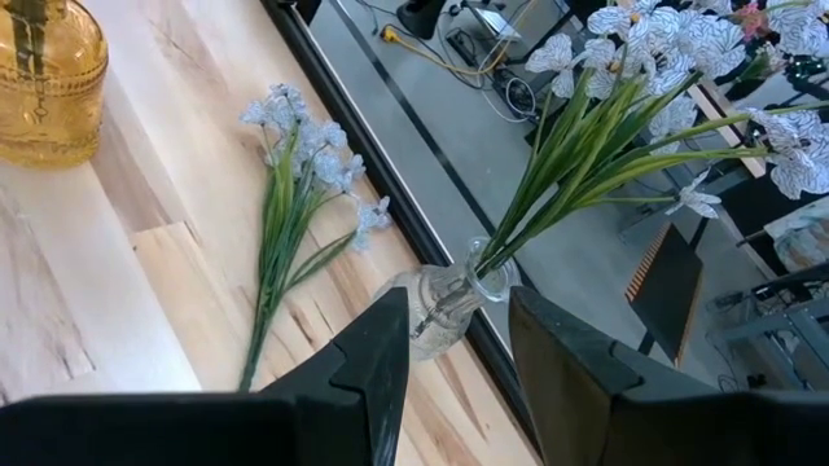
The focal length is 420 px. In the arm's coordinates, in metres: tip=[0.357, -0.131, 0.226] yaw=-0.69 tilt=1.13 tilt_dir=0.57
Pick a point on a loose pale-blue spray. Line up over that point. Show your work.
Loose pale-blue spray: at (305, 155)
Where the gripper would land: (237, 452)
Error right in the image ≈ -0.015 m, ignoring height (the point only appears right of the landing spot because of the viewpoint)
Error up in the image ≈ 0.233 m
Image right, in the arm's axes = (cos(yaw), sin(yaw)) = (cos(-0.69), sin(-0.69)) = (0.771, -0.637)
Image up, in the arm's axes = (-sin(yaw), cos(yaw)) = (0.637, 0.771)
Move = error right × image right + error up × image up = -0.015 × (0.771, -0.637) + 0.233 × (0.637, 0.771) = (0.137, 0.189) m
Goal = tip + move = (0.357, -0.131) + (0.137, 0.189) = (0.494, 0.058) m
Length of the move = √(0.137² + 0.189²) = 0.233 m
Already lined up (within 0.02 m)? 0.233 ≥ 0.02, so no
